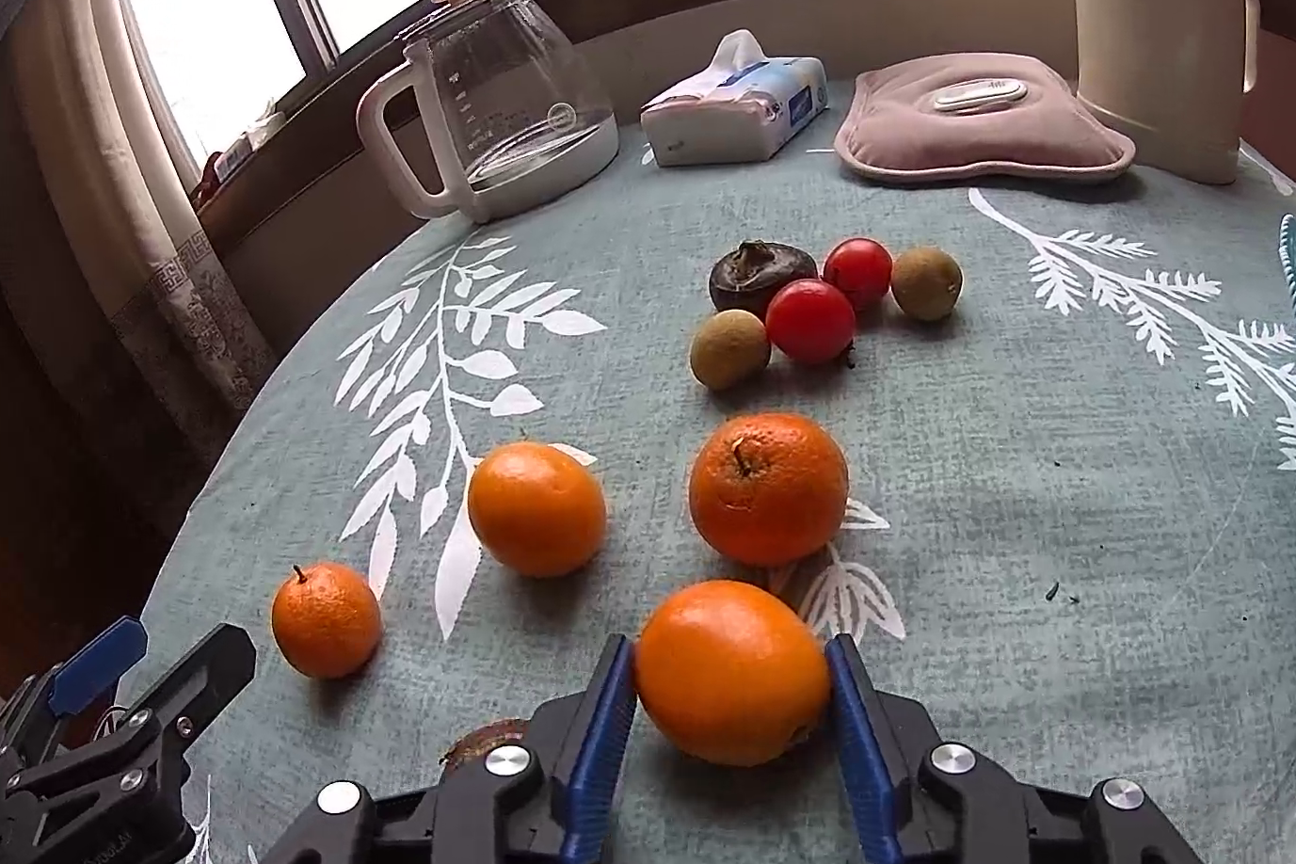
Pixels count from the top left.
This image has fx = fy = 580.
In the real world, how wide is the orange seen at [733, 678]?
0.036m
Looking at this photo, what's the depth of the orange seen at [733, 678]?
0.104m
